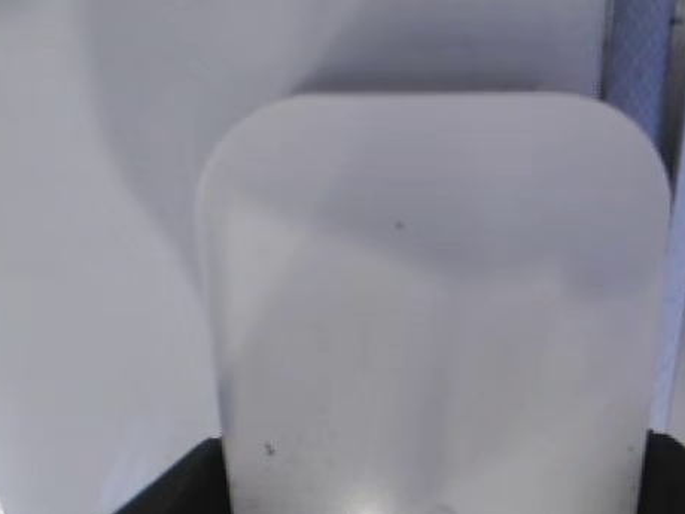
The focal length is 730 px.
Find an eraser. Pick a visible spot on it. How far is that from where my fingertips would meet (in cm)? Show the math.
Where the fingertips would meet: pixel (432, 482), depth ≈ 12.1 cm
Eraser: pixel (437, 265), depth ≈ 9.5 cm
Forward = object depth - fingertip depth = 9.5 - 12.1 = -2.6 cm
Right of the fingertips ≈ 0.1 cm
Down from the fingertips ≈ -3.4 cm
Distance = sqrt(forward^2 + right^2 + down^2) = sqrt((-2.6)^2 + 0.1^2 + (-3.4)^2) = 4.3 cm
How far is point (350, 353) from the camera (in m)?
0.10
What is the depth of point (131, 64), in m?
0.12
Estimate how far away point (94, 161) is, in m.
0.12
